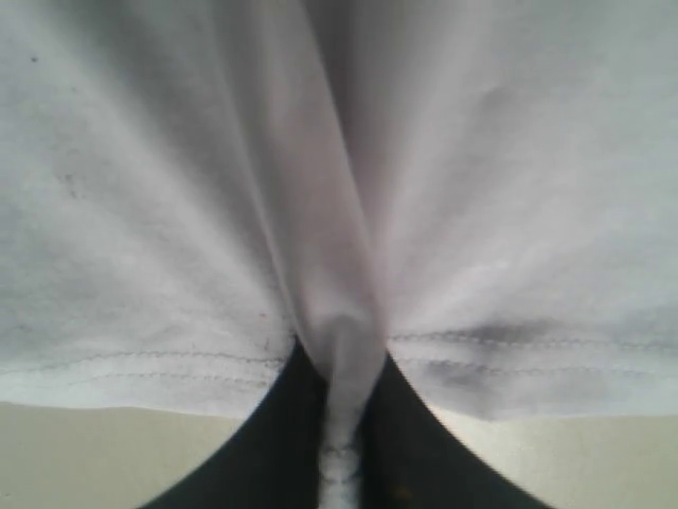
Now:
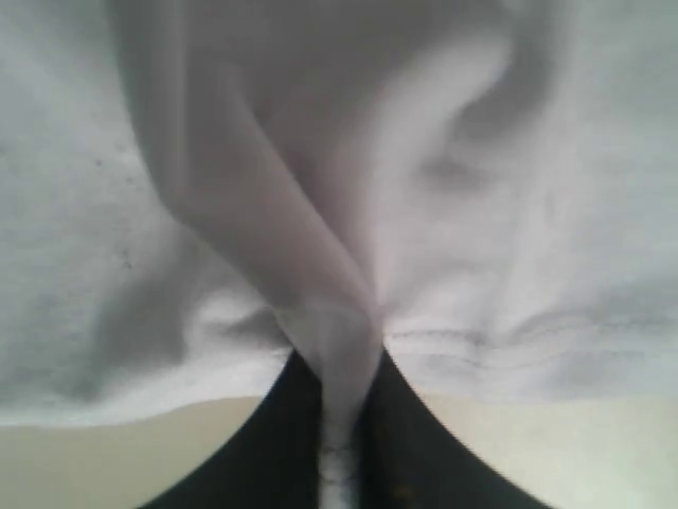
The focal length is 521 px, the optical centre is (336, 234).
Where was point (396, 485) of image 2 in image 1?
on the gripper
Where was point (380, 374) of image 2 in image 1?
on the gripper
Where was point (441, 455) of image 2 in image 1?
on the gripper
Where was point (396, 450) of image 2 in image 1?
on the gripper
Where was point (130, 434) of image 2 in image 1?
out of view
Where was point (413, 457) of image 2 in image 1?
on the gripper
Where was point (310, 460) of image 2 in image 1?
on the gripper
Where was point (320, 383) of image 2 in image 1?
on the gripper
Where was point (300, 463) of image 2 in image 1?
on the gripper
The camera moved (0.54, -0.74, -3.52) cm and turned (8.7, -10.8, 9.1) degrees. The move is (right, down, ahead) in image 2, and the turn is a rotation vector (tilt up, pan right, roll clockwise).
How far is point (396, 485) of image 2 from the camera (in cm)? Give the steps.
In image 1: it moves with the camera, so can't triangulate
Depth by eye ≈ 6.5 cm
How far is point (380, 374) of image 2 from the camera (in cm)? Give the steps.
In image 1: it moves with the camera, so can't triangulate
Depth by eye ≈ 9.8 cm
